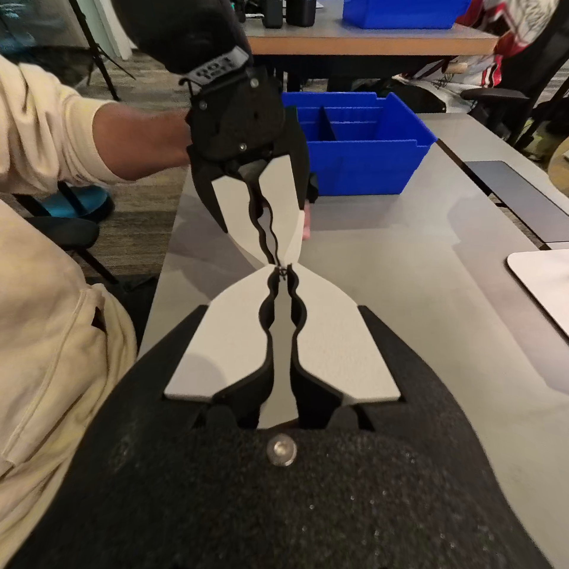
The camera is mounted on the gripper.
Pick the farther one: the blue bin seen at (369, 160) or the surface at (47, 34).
The surface at (47, 34).

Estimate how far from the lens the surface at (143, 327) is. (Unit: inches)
Roughly 17.7 inches.

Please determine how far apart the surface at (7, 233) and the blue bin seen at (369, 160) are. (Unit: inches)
Roughly 19.8 inches.

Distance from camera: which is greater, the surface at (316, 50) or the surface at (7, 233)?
The surface at (316, 50).

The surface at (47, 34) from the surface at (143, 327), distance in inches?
Roughly 180.7 inches.

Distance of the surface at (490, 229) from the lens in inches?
Roughly 15.9 inches.

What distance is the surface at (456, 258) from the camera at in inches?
Roughly 14.3 inches.

